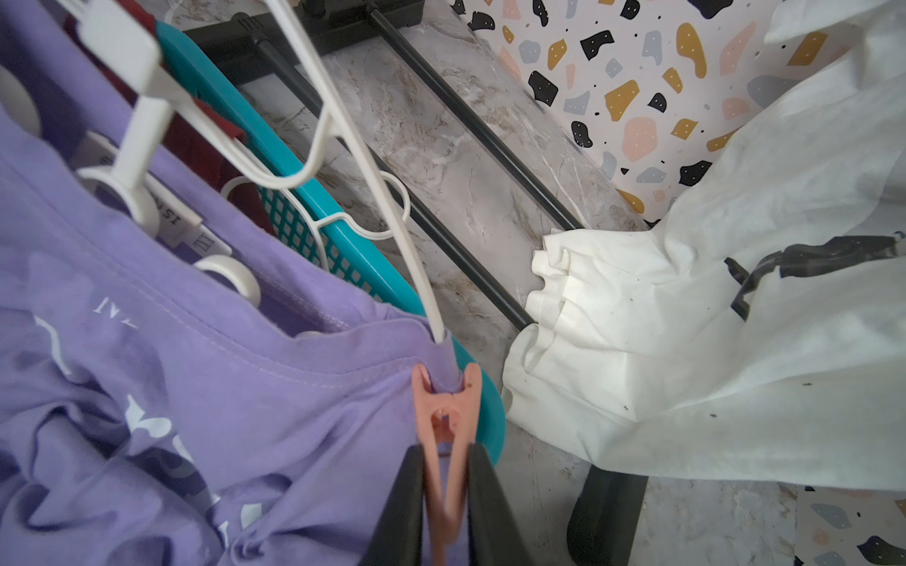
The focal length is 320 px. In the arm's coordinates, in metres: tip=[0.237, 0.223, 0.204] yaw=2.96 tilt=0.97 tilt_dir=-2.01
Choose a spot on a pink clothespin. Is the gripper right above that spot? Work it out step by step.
Pink clothespin: at (445, 411)
Where the gripper would land: (448, 462)
Gap right in the image ≈ -0.004 m
Gap up in the image ≈ 0.012 m
Image right, in the arm's axes = (cos(yaw), sin(yaw)) = (cos(2.96), sin(2.96)) = (-0.984, 0.181)
Image up, in the arm's axes = (-sin(yaw), cos(yaw)) = (-0.181, -0.984)
Move = gap right · image right + gap up · image up = -0.004 · (-0.984, 0.181) + 0.012 · (-0.181, -0.984) = (0.002, -0.013) m
New position = tip + move = (0.237, 0.223) + (0.002, -0.013) = (0.239, 0.210) m
Distance to move = √(0.002² + (-0.013)²) = 0.013 m
Lined up (within 0.02 m)? 0.013 < 0.02, so yes
